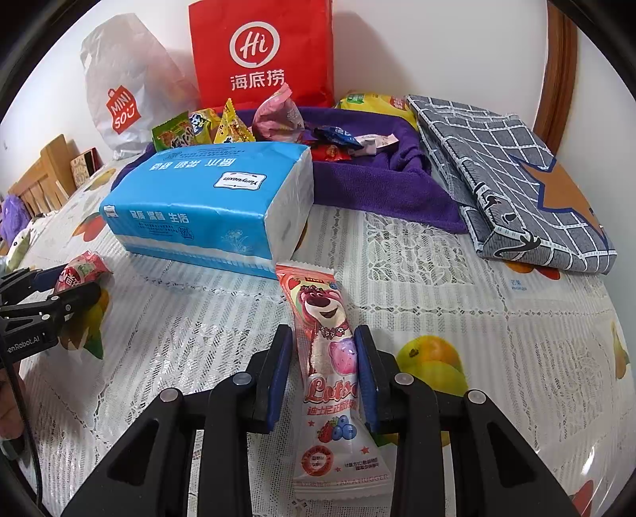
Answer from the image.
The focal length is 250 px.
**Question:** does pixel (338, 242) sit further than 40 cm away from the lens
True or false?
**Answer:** False.

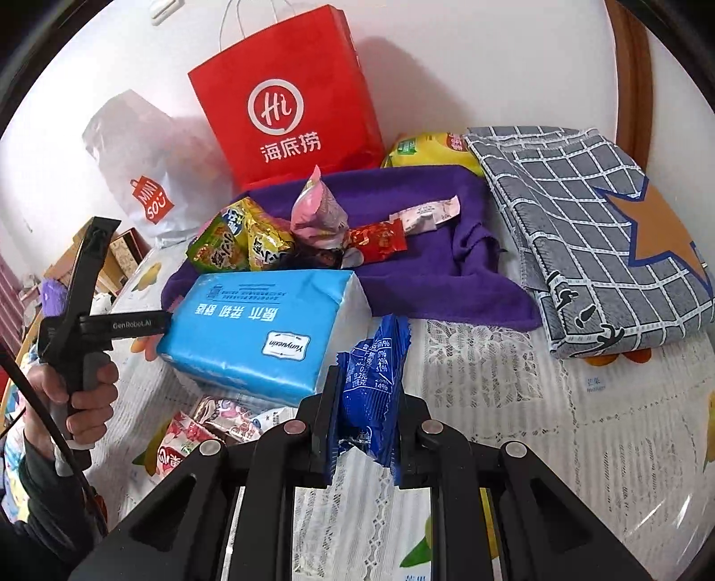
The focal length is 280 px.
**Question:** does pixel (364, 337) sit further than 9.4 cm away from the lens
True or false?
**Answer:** True.

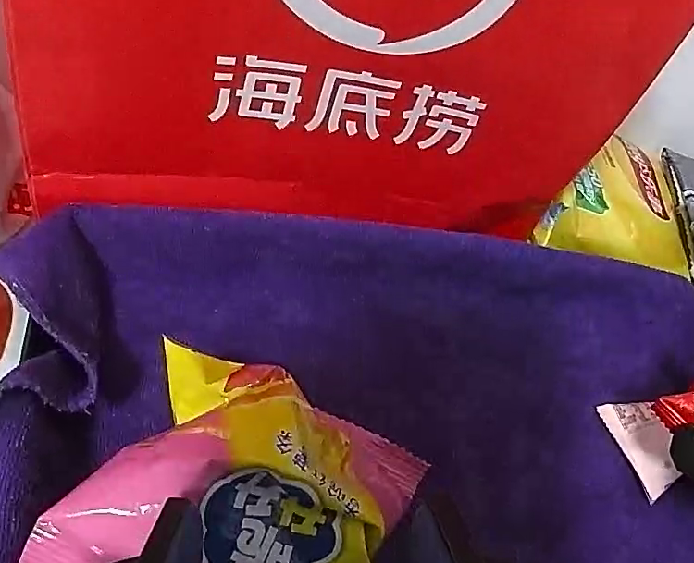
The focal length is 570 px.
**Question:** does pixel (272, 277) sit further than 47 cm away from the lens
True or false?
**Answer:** False.

